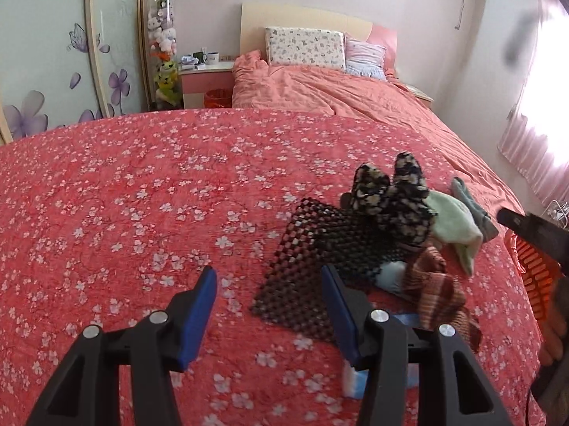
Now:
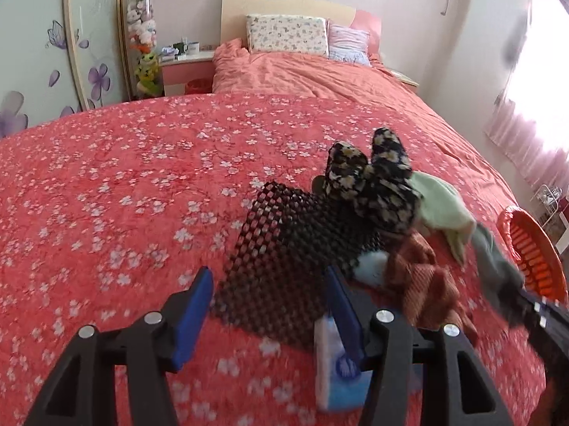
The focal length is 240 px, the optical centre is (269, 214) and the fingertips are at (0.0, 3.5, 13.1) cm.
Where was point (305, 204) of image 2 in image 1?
[336, 218]
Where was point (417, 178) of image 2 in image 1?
[432, 196]
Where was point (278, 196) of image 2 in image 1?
[313, 210]
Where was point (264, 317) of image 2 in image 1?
[299, 316]
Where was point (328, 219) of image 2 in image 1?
[356, 232]
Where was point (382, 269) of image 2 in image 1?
[400, 276]
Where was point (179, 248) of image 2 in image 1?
[221, 254]
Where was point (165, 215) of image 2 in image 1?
[206, 223]
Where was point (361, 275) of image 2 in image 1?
[382, 282]
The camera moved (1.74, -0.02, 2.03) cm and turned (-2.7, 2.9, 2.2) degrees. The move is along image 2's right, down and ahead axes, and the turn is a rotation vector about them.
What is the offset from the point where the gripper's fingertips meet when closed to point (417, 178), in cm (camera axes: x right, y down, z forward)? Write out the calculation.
Same point in image 1: (432, 196)
Lens distortion: too large to triangulate
Depth by eye ≈ 20.1 cm
Right of the camera ≈ 14.4 cm
Down from the camera ≈ -3.5 cm
From the fingertips = (right, down, depth) − fingertips = (14.4, -3.5, 20.1) − (0.0, 3.5, 13.1) = (14.4, -7.0, 7.0) cm
Between the fingers? no
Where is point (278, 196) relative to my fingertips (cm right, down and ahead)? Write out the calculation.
Same point in image 1: (313, 210)
Lens distortion: small
Corrected for the turn = (313, 210) rotated by (2.7, -2.9, -2.2) degrees = (300, 197)
Disparity in x = 300 − 278 = 22 px
Pixels from centre = 300 − 269 = 31 px
Depth = (focal length × move right − pixels from centre × move ahead) ÷ disparity = (240 × 1.74 − 31 × 2.03) ÷ 22 = (417.6 − 62.93) ÷ 22 = 354.67 ÷ 22 = 16.1 cm
Right of the camera = (x − centre x) × depth ÷ focal length = (278 − 269) × 16.1 ÷ 240 = 0.6 cm
Down from the camera = (y − centre y) × depth ÷ focal length = (196 − 214) × 16.1 ÷ 240 = -1.2 cm
From the fingertips = (right, down, depth) − fingertips = (0.6, -1.2, 16.1) − (0.0, 3.5, 13.1) = (0.6, -4.7, 3.0) cm
Between the fingers? no
